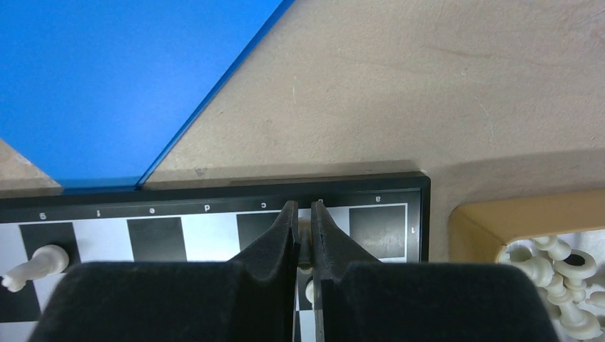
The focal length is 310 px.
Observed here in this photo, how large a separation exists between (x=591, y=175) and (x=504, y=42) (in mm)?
98

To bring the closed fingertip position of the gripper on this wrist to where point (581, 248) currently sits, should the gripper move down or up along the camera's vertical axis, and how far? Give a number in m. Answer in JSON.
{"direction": "down", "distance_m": 0.030}

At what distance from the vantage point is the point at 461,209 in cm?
18.3

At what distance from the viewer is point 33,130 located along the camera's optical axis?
0.177 meters

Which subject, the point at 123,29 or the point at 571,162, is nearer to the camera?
the point at 123,29

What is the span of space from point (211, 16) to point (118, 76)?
2.45 inches

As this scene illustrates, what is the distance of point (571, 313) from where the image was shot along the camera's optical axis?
187 mm

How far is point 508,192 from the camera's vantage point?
188mm

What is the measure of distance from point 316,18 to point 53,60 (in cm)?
14.6

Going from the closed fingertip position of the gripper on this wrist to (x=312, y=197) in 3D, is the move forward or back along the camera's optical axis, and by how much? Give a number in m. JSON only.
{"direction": "forward", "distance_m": 0.022}

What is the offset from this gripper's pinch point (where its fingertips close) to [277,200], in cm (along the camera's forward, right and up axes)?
(2.2, -1.6, 0.2)

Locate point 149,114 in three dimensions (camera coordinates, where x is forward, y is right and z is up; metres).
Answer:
(0.173, -0.089, 0.035)

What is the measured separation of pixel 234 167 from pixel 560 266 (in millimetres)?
203

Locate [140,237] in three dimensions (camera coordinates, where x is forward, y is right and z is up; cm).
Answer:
(17.6, -9.6, -3.5)

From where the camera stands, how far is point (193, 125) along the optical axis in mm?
180

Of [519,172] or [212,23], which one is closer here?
[212,23]

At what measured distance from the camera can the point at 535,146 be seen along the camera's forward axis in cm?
18.2

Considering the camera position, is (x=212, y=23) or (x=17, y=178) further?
(x=17, y=178)

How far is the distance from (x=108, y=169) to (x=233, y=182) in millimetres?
74

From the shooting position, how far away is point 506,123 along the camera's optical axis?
7.04 inches

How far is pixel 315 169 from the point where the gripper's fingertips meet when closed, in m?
0.040

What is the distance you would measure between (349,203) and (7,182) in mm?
207

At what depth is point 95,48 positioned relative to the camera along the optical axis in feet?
0.541

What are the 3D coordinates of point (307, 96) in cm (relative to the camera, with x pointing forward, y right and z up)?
(17.6, 0.0, 4.5)

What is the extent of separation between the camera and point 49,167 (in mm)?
182
